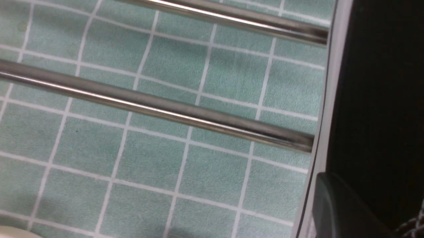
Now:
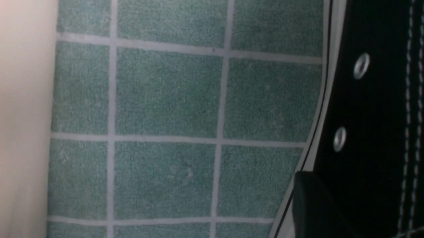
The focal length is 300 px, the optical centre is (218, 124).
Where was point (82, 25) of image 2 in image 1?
out of view
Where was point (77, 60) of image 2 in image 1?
out of view
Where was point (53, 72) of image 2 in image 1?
out of view
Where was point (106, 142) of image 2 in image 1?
out of view
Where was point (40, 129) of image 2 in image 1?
out of view
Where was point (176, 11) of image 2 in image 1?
out of view
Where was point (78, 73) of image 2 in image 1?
out of view
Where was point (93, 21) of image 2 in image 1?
out of view
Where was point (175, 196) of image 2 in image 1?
out of view
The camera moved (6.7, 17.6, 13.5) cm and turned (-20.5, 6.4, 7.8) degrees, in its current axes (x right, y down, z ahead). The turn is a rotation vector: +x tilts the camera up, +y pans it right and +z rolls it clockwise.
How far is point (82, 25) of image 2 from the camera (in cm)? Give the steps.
Match in image 1: out of view, so can't triangulate
Estimated depth ≈ 12.4 cm
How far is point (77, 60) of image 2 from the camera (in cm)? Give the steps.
Match in image 1: out of view, so can't triangulate
Estimated depth ≈ 12.6 cm
